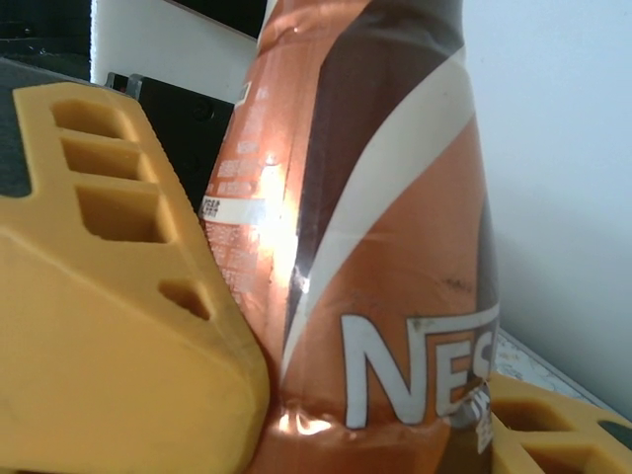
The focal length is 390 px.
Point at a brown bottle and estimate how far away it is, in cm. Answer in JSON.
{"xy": [346, 214], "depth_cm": 5.3}
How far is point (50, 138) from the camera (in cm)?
5.0
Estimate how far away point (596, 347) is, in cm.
54.4
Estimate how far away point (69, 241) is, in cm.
4.1
